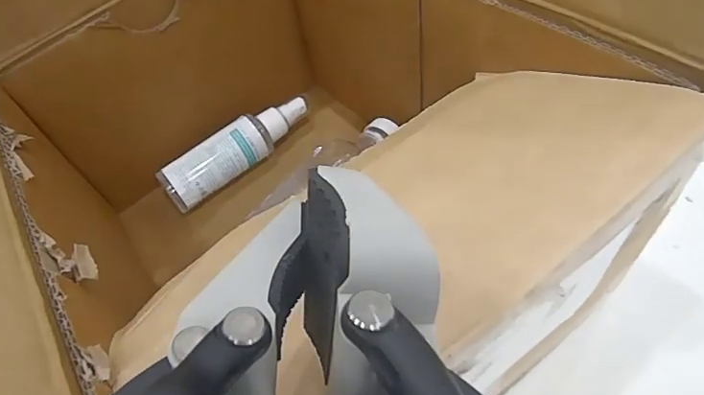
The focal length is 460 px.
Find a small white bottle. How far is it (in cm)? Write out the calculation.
Position in the image: (238, 147)
Opposite edges: (169, 194), (305, 100)
Size in the image = √((305 - 169)² + (194 - 100)²) = 165 px
Real size ≈ 13.7 cm
Depth = focal length × real size / size in the image = 460 × 13.7 / 165 = 38.2 cm
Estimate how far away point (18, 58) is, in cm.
29.2
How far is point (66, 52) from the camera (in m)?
0.30
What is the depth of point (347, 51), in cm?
35.7
